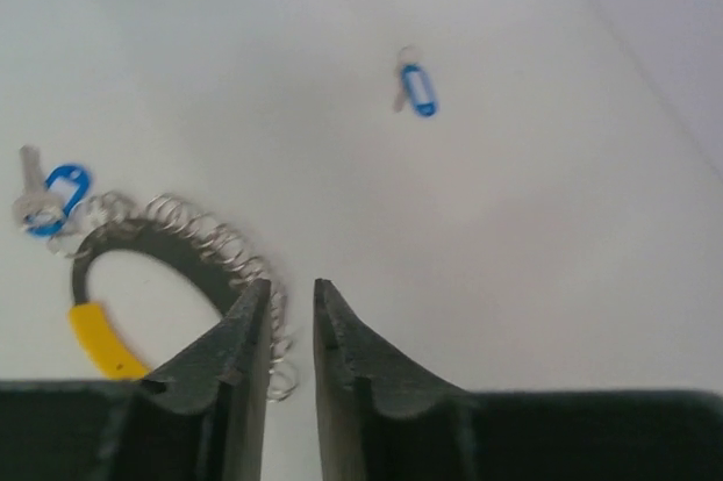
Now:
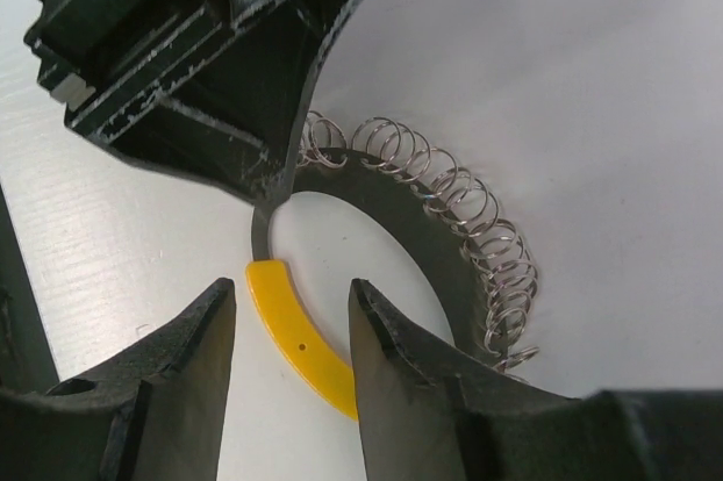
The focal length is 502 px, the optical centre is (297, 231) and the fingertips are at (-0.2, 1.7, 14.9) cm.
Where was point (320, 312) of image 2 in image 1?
[133, 340]
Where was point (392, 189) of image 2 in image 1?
[177, 244]
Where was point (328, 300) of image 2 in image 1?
[139, 330]
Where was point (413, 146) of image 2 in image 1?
[189, 213]
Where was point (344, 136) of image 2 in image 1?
[139, 210]
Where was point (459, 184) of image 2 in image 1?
[223, 235]
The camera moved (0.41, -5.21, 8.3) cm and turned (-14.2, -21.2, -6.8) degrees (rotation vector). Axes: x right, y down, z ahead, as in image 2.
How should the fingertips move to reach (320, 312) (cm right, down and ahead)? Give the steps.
Match in image 1: (133, 340)
Lens distortion: small
With the camera's turn undone = (133, 340) rotated by (14.2, 21.2, 6.8) degrees = (322, 203)
Parallax in y = 203 − 312 = -109 px
Pixels from centre = 203 − 231 = -28 px
Depth = (focal length × move down − pixels from centre × move ahead) ÷ parallax = (502 × (-5.21) − (-28) × 8.3) ÷ (-109) = (-2615.42 − (-232.4)) ÷ (-109) = -2383.02 ÷ (-109) = 21.9 cm
Right of the camera = (x − centre x) × depth ÷ focal length = (320 − 297) × 21.9 ÷ 502 = 1.0 cm
Down from the camera = (y − centre y) × depth ÷ focal length = (312 − 231) × 21.9 ÷ 502 = 3.5 cm
Offset = (right, down, depth) − fingertips = (1.0, 3.5, 21.9) − (-0.2, 1.7, 14.9) = (1.2, 1.8, 7.0) cm
Between the fingers? no
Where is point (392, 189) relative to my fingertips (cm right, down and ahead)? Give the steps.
Match in image 1: (177, 244)
Lens distortion: small
With the camera's turn undone = (177, 244) rotated by (14.2, 21.2, 6.8) degrees = (372, 114)
Parallax in y = 114 − 189 = -75 px
Pixels from centre = 114 − 231 = -117 px
Depth = (focal length × move down − pixels from centre × move ahead) ÷ parallax = (502 × (-5.21) − (-117) × 8.3) ÷ (-75) = (-2615.42 − (-971.1)) ÷ (-75) = -1644.32 ÷ (-75) = 21.9 cm
Right of the camera = (x − centre x) × depth ÷ focal length = (392 − 297) × 21.9 ÷ 502 = 4.1 cm
Down from the camera = (y − centre y) × depth ÷ focal length = (189 − 231) × 21.9 ÷ 502 = -1.8 cm
Offset = (right, down, depth) − fingertips = (4.1, -1.8, 21.9) − (-0.2, 1.7, 14.9) = (4.3, -3.5, 7.0) cm
Between the fingers? no
